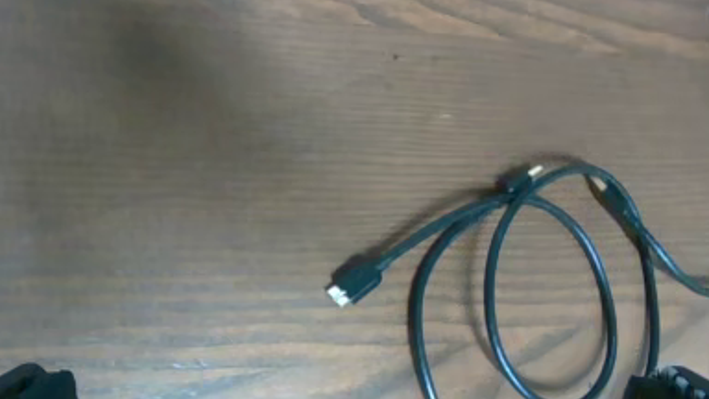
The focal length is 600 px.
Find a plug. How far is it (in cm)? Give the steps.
Location: (357, 278)
Edges: (333, 298), (375, 262)
Apparent size = √((375 − 333)² + (298 − 262)²) = 55 px
Physical size ≈ 2.7 cm
Depth = focal length × physical size ÷ apparent size = 600 × 2.7 ÷ 55 = 29.5 cm
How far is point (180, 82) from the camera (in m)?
0.29
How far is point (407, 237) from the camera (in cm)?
32.0
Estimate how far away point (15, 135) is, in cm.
25.6
